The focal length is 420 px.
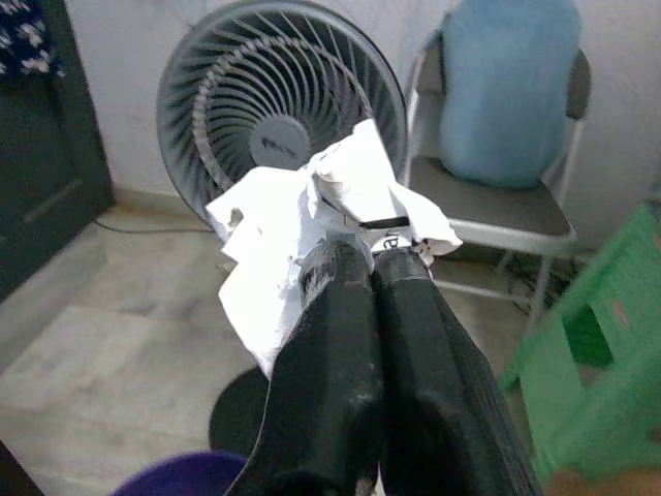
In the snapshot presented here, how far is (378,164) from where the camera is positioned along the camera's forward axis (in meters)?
0.104

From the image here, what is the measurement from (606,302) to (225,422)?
751mm

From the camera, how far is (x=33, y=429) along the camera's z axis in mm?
841

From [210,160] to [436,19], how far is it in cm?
82.2

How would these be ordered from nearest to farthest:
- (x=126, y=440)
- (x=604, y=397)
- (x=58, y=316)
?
(x=604, y=397) < (x=126, y=440) < (x=58, y=316)

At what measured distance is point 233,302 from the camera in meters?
0.113

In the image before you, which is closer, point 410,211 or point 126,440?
point 410,211

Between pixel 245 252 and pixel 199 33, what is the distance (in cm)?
34.3

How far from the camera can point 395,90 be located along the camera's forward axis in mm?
409

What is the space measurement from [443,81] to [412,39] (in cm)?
15.7

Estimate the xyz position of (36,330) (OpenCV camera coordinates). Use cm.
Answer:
(-70.7, 20.7, 101.1)

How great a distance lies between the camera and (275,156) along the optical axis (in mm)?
430

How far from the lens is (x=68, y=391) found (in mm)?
904

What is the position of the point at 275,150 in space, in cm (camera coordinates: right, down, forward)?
(-5.4, -9.6, 42.8)

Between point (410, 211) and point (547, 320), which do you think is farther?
point (547, 320)

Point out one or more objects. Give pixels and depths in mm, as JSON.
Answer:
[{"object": "crumpled white paper", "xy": [310, 223], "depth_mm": 119}]

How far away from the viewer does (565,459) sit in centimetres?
68.5

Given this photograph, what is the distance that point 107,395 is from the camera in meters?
0.904
